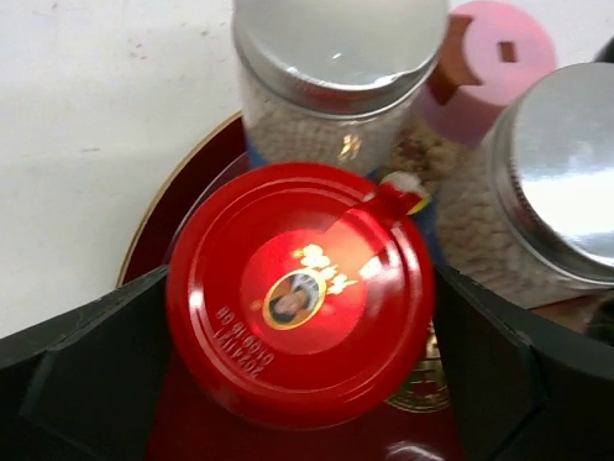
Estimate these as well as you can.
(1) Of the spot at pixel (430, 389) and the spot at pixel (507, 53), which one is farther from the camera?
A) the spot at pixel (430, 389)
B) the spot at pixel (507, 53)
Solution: A
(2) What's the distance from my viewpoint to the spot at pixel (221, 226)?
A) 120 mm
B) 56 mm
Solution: A
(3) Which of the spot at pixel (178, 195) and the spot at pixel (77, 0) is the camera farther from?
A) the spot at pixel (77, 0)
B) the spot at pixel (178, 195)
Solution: A
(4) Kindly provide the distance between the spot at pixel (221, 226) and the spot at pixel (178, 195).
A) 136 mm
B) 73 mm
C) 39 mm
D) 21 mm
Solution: A
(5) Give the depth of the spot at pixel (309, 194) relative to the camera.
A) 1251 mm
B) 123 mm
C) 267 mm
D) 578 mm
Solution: B
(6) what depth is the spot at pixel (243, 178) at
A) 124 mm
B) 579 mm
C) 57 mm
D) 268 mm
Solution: A
